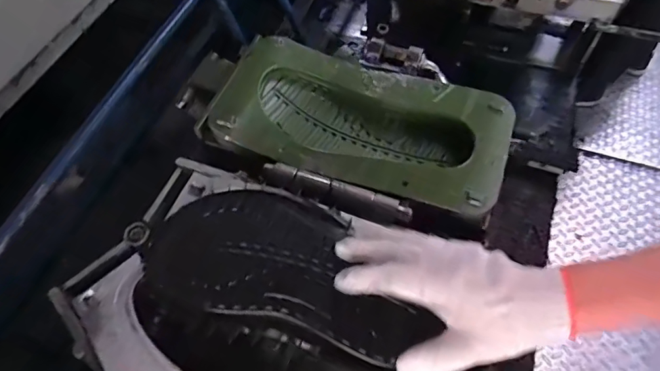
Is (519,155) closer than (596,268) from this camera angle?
No

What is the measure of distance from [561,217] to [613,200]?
169mm

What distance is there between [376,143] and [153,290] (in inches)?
11.19

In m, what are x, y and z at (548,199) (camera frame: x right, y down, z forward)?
(0.305, 0.020, 0.633)

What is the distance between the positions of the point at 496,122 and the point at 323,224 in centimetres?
23.5

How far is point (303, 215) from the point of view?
1.376 ft

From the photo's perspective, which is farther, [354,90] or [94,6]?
[94,6]

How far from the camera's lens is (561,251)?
124.2 centimetres

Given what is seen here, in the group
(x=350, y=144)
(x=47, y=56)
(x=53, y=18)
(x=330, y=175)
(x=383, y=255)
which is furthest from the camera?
(x=53, y=18)

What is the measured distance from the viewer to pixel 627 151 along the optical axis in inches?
55.78

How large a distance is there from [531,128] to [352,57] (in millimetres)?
318

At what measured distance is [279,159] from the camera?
49.8 centimetres

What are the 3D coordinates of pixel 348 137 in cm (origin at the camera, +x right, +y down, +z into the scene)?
(2.2, -5.7, 53.7)

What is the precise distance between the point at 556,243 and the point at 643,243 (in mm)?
243

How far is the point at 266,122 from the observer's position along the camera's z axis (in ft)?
1.673

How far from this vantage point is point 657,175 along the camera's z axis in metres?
1.368

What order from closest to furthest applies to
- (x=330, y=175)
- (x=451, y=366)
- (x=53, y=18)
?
(x=451, y=366), (x=330, y=175), (x=53, y=18)

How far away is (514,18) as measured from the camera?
76.4 cm

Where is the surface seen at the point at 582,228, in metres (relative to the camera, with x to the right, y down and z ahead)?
(0.714, 0.121, 1.278)

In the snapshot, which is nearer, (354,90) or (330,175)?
(330,175)

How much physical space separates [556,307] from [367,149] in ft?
0.899

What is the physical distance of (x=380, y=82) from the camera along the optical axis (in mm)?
549

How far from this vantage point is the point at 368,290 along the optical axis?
0.346 metres
